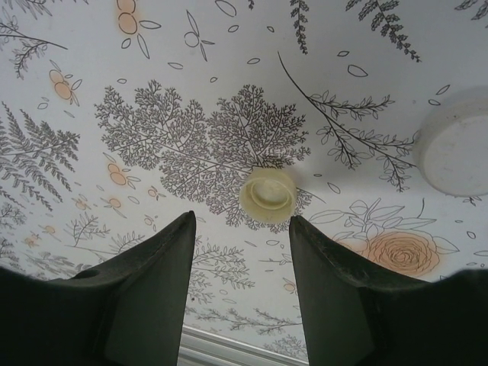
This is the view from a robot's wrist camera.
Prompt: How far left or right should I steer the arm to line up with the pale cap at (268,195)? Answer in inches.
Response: 0.6 inches to the right

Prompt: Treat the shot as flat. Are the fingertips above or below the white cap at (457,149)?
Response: below

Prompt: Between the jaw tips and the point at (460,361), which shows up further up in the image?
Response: the jaw tips

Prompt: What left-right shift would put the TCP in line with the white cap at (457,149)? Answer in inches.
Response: 3.4 inches to the right

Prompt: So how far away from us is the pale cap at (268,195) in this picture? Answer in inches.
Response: 6.7 inches

